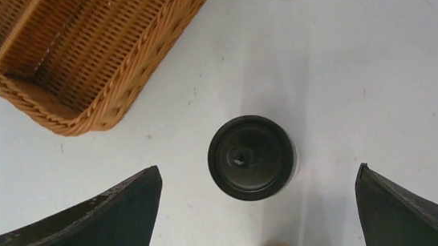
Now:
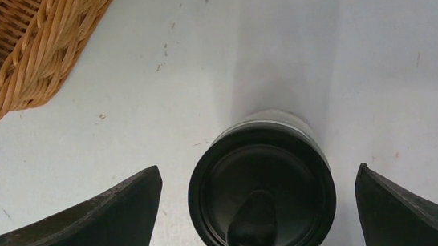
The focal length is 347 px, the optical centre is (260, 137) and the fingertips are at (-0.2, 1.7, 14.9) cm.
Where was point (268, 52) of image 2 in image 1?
[263, 92]
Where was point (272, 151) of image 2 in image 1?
[258, 127]
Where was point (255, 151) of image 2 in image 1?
[248, 128]
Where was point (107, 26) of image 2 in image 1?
[156, 78]
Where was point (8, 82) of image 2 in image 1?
[99, 106]
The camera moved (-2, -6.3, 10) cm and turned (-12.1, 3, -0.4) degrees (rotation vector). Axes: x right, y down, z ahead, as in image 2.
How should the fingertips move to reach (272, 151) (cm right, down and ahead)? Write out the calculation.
In image 1: (258, 127)
Lens distortion: small
Corrected for the turn = (258, 127) rotated by (12.1, -3, 0.4) degrees = (240, 52)
Parallax in y = 52 - 151 = -99 px
Pixels from centre = 52 - 137 = -85 px
Depth = (focal length * move down - pixels from centre * move ahead) / parallax = (347 * (-6.3) - (-85) * 10) / (-99) = (-2186.1 - (-850)) / (-99) = -1336.1 / (-99) = 13.5 cm
Right of the camera = (x - centre x) * depth / focal length = (272 - 260) * 13.5 / 347 = 0.5 cm
Down from the camera = (y - centre y) * depth / focal length = (151 - 137) * 13.5 / 347 = 0.5 cm
Offset = (right, down, depth) - fingertips = (0.5, 0.5, 13.5) - (-0.2, 1.7, 14.9) = (0.7, -1.2, -1.4) cm
If I closed now, would that point be between the fingertips? no
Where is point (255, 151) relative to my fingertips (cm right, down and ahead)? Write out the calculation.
In image 1: (248, 128)
Lens distortion: small
Corrected for the turn = (248, 128) rotated by (12.1, -3, 0.4) degrees = (229, 53)
Parallax in y = 53 - 151 = -98 px
Pixels from centre = 53 - 137 = -84 px
Depth = (focal length * move down - pixels from centre * move ahead) / parallax = (347 * (-6.3) - (-84) * 10) / (-98) = (-2186.1 - (-840)) / (-98) = -1346.1 / (-98) = 13.7 cm
Right of the camera = (x - centre x) * depth / focal length = (255 - 260) * 13.7 / 347 = -0.2 cm
Down from the camera = (y - centre y) * depth / focal length = (151 - 137) * 13.7 / 347 = 0.6 cm
Offset = (right, down, depth) - fingertips = (-0.2, 0.6, 13.7) - (-0.2, 1.7, 14.9) = (0.0, -1.1, -1.2) cm
If I closed now, would that point be between the fingertips? maybe
